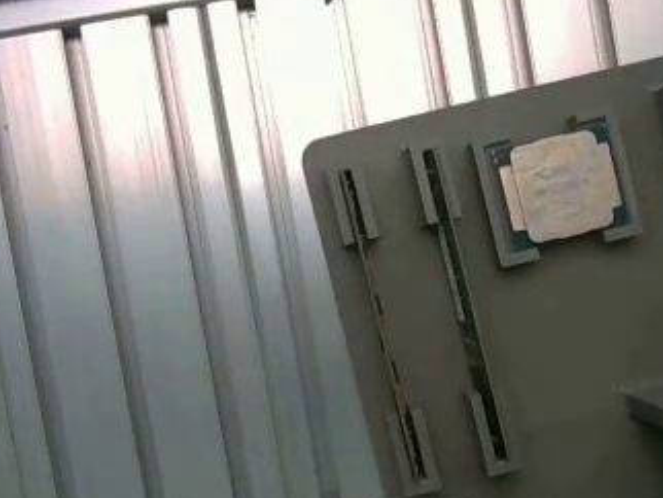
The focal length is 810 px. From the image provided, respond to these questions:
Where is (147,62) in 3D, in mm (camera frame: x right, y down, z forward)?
(-84, -84, 376)

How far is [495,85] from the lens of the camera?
37.2cm

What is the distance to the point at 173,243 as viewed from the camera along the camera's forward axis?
373 mm

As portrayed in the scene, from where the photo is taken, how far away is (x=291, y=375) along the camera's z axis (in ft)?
1.210

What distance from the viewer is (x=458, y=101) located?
372 mm

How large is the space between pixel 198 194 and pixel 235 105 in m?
0.044

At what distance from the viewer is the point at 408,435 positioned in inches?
13.64

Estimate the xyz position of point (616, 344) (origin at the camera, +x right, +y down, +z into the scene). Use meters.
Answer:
(0.129, 0.043, 0.359)

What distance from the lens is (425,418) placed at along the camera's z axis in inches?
14.05

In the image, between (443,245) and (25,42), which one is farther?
(25,42)

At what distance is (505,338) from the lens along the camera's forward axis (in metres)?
0.360

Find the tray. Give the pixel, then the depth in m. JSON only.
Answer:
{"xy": [610, 342], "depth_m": 0.359}

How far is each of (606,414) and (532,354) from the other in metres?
0.043

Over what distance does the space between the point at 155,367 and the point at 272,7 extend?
0.567ft

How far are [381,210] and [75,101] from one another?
150mm

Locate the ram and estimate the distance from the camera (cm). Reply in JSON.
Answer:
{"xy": [458, 301], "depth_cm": 35.2}

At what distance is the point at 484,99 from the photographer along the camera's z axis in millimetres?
365
